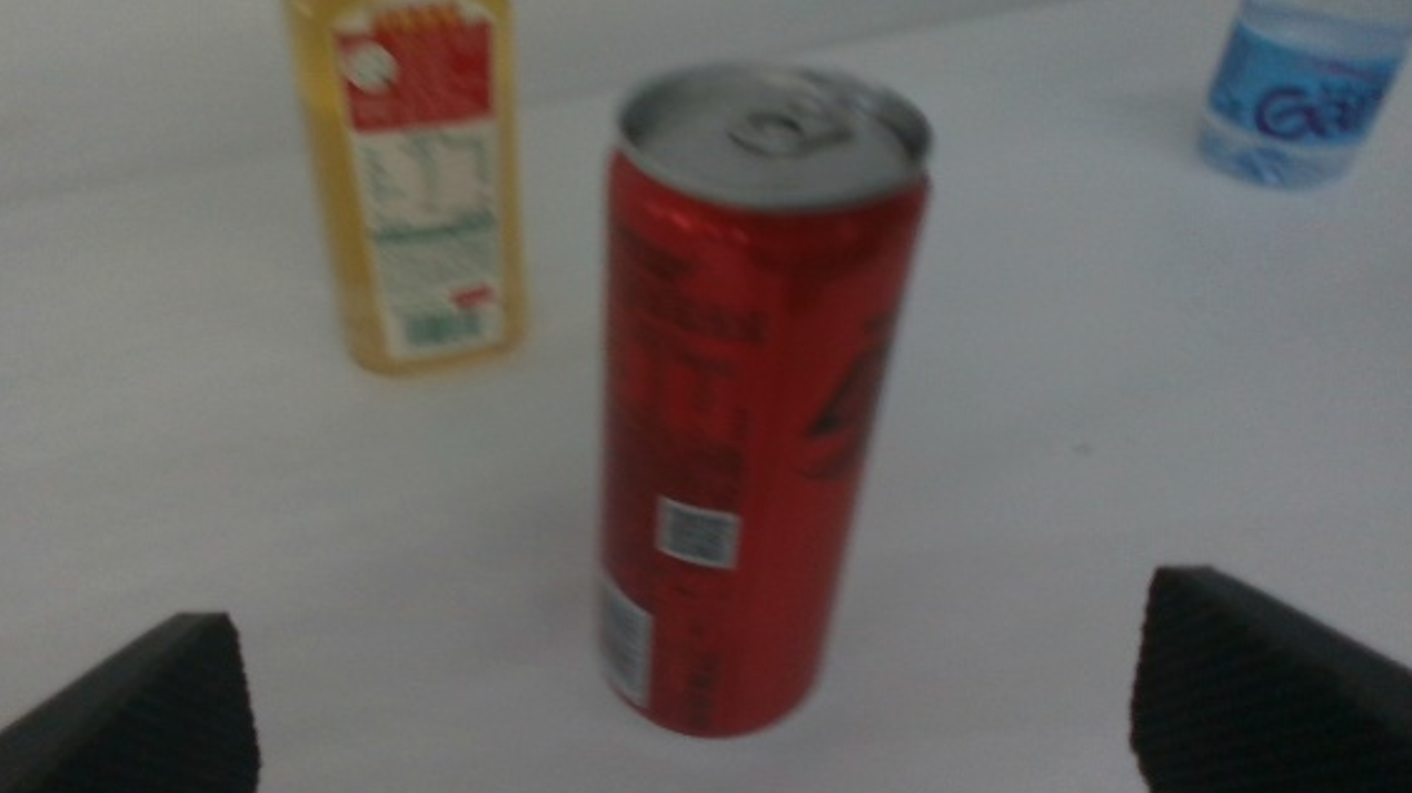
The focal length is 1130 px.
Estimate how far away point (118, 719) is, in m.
0.10
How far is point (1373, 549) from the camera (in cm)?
31.3
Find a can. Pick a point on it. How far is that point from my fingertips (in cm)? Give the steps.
Where the fingertips would meet: pixel (682, 692), depth ~ 11.9 cm
Can: pixel (769, 161), depth ~ 18.8 cm
Forward = object depth - fingertip depth = 18.8 - 11.9 = 6.9 cm
Right of the fingertips ~ 1.7 cm
Down from the fingertips ~ -7.0 cm
Distance = sqrt(forward**2 + right**2 + down**2) = sqrt(6.9**2 + 1.7**2 + (-7.0)**2) = 10.0 cm
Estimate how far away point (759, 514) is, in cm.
22.2
